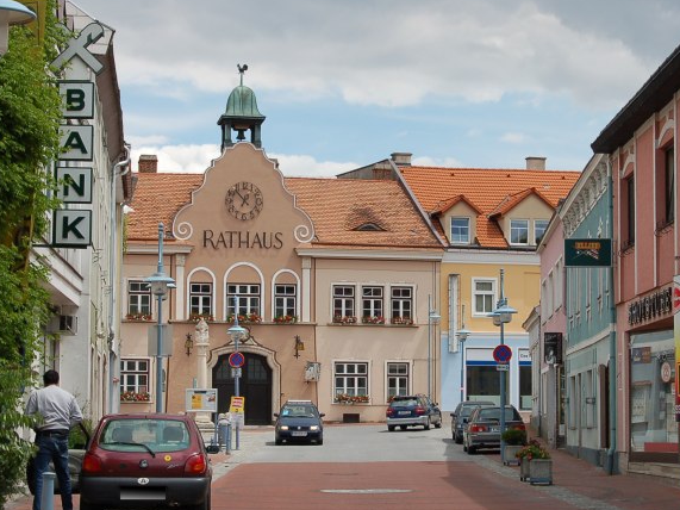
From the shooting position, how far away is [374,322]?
2783 inches

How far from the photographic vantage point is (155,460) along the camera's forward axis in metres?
19.1

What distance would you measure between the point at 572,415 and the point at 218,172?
30.9 metres

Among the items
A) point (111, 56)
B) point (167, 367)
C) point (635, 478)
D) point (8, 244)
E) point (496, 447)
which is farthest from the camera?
point (167, 367)

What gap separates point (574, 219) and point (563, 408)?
23.0 ft

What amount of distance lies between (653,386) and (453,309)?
4224cm

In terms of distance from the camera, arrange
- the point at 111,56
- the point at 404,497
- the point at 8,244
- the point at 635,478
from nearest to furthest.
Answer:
the point at 8,244, the point at 404,497, the point at 635,478, the point at 111,56

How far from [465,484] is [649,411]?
4.15 metres

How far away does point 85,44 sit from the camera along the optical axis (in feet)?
80.5

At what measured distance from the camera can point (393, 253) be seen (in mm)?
71192

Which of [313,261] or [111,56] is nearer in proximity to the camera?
[111,56]

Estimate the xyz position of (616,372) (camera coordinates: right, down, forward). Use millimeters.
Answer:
(6209, 2636, 34202)

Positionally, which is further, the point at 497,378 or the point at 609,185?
the point at 497,378

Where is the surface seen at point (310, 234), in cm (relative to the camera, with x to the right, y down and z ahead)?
(-139, -97, 7100)

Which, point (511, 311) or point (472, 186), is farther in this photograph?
point (472, 186)

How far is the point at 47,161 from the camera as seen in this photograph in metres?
19.2

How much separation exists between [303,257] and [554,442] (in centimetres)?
2423

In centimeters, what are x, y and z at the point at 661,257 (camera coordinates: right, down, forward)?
(613, 6, 2903)

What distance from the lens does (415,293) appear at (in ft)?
235

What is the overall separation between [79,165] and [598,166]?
12311 mm

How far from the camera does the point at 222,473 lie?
33.6m

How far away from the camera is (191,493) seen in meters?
19.1

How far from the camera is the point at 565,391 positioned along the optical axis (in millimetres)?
47017
